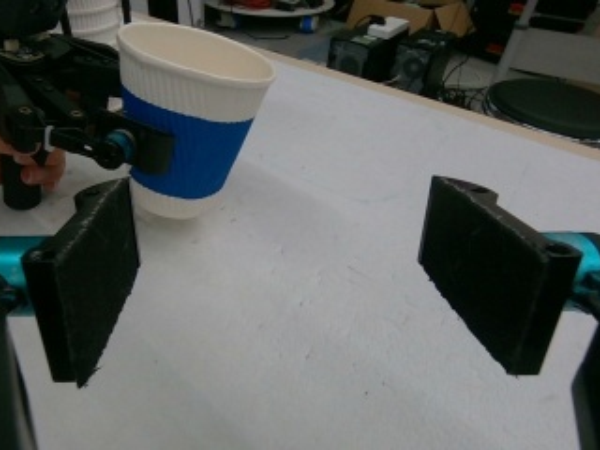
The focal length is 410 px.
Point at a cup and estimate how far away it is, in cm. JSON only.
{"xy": [195, 79], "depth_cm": 18.8}
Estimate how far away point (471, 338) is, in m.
0.214
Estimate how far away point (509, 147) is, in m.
0.372
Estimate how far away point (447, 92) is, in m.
1.906
